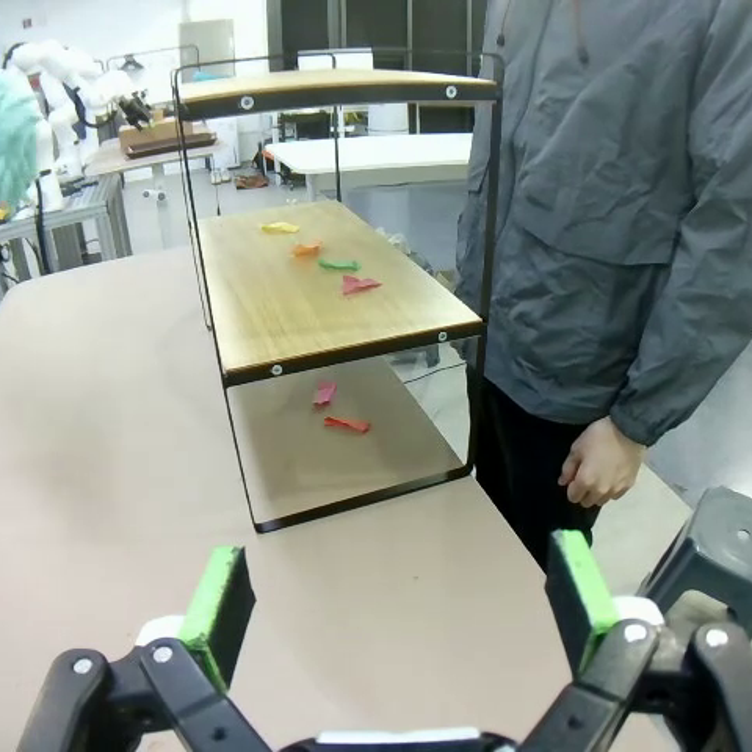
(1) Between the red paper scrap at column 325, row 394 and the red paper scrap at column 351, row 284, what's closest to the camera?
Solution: Going with the red paper scrap at column 351, row 284.
